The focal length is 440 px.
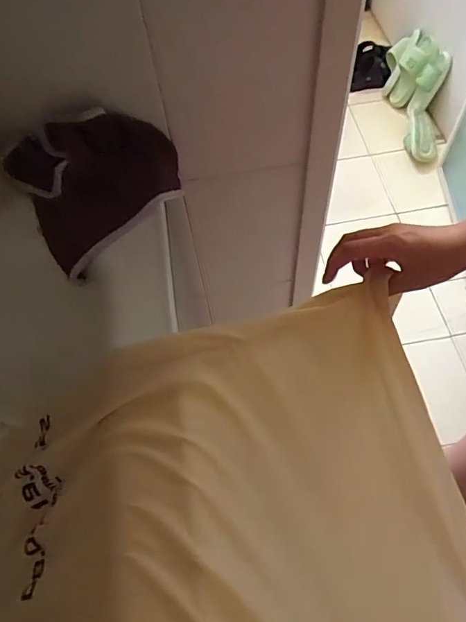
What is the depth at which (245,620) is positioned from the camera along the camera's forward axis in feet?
1.008

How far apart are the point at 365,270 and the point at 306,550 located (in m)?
0.265

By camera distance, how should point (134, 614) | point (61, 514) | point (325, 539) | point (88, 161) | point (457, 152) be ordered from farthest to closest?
point (457, 152) > point (88, 161) > point (61, 514) > point (325, 539) > point (134, 614)

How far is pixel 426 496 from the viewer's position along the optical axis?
1.182 ft

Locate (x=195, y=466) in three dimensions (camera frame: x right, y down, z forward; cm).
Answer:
(-3.1, 12.8, 36.4)

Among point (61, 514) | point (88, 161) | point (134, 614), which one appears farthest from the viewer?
point (88, 161)

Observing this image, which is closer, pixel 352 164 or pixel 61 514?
pixel 61 514

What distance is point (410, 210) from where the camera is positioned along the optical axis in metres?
1.521

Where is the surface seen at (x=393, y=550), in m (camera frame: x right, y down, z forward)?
(0.128, 0.190, 0.340)

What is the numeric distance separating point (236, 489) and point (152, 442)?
0.262 feet

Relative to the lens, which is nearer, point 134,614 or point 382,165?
point 134,614

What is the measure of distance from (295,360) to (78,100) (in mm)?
398

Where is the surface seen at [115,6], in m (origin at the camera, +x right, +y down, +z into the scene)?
(-0.115, -0.299, 0.454)

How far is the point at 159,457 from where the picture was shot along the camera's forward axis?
0.366 meters

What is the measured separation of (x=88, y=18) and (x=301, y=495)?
0.497m

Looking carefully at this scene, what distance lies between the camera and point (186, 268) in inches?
30.76

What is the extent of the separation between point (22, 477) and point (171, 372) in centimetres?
16.9

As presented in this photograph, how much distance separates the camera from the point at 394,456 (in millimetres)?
377

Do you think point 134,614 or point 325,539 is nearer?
point 134,614

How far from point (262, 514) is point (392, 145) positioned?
1613 millimetres

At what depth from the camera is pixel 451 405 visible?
4.277ft

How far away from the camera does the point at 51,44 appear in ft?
1.574

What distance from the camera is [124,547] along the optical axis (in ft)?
1.102
